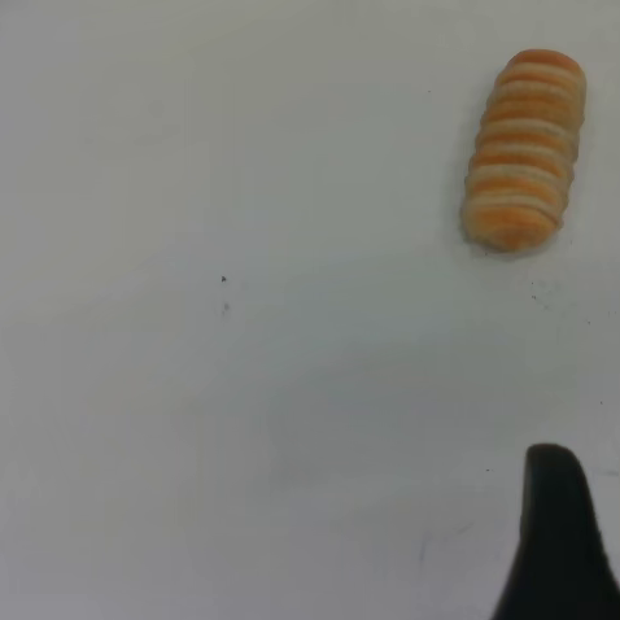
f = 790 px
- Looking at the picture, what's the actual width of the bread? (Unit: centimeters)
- 6.4 cm.
